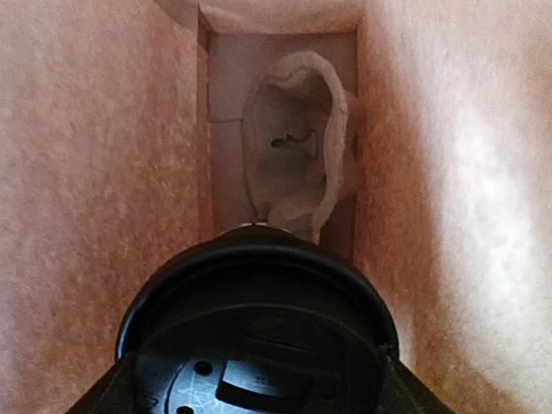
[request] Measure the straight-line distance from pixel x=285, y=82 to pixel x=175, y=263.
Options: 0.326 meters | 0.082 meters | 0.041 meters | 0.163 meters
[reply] 0.163 meters
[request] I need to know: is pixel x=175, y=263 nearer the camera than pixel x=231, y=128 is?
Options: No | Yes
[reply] Yes
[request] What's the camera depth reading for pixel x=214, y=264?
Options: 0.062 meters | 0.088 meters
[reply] 0.088 meters
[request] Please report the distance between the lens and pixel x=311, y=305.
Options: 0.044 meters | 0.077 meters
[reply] 0.077 meters
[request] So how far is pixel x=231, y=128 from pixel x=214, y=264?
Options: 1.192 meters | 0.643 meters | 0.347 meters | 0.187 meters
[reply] 0.187 meters
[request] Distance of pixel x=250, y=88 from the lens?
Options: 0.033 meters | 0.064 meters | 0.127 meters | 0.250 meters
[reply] 0.250 meters
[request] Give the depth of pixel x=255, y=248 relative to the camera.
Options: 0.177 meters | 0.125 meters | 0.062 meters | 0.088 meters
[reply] 0.088 meters
